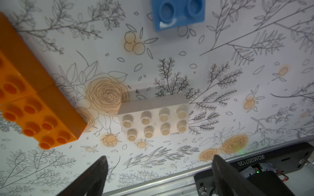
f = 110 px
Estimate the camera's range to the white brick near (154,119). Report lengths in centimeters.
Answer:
Approx. 9.9 cm.
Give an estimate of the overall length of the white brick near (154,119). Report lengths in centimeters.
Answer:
Approx. 6.1 cm.
